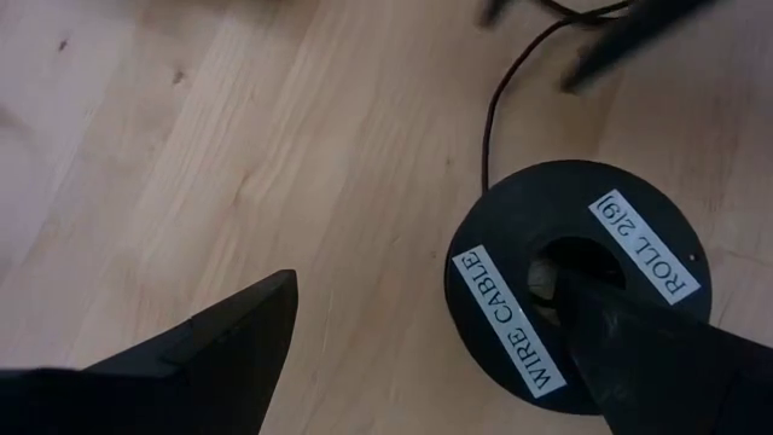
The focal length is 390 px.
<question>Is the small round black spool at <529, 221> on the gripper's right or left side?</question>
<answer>Should be right.</answer>
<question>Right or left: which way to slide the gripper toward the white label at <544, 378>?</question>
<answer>For the white label at <544, 378>, it's right.</answer>
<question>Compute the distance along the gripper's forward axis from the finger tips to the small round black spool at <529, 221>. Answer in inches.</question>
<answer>Something like 0.2in.</answer>
